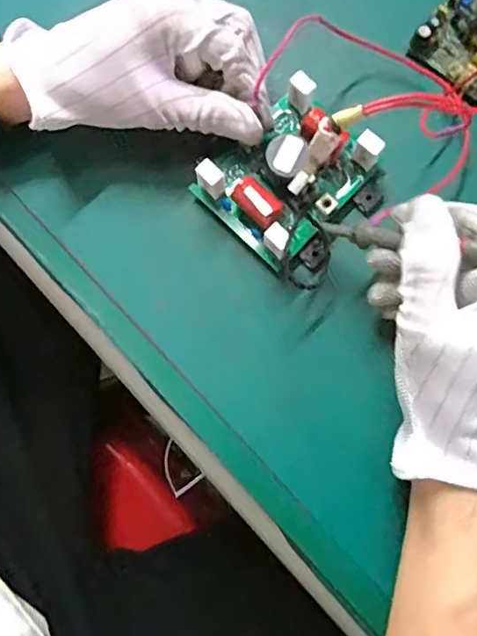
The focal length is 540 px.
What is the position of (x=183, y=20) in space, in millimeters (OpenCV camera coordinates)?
(-27, -150, 259)

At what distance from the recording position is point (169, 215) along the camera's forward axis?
0.32 metres

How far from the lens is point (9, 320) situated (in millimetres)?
615

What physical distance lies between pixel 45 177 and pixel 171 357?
0.442 feet

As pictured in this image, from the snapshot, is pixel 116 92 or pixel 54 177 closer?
pixel 116 92

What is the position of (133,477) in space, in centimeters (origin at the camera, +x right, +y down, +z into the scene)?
(-11.4, 17.3, 62.4)

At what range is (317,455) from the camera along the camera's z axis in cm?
29.9

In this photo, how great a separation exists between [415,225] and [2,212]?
0.24 metres

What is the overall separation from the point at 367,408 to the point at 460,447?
5.9cm

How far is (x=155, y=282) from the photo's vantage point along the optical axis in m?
0.32

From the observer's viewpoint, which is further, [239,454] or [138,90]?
[239,454]

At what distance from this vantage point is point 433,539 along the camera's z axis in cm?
25.2

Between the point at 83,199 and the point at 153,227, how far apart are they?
0.153 ft

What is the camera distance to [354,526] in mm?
291

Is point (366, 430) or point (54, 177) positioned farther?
point (54, 177)

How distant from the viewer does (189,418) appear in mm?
307

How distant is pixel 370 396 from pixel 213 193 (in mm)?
143

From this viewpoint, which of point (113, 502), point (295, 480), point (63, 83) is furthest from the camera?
point (113, 502)

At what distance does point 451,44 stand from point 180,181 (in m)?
0.19

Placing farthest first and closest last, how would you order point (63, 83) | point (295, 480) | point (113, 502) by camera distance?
point (113, 502), point (295, 480), point (63, 83)

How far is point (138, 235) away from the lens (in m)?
0.32

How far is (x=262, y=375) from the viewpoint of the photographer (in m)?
0.31

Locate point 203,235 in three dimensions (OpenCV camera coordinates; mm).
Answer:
(-20, -51, 318)
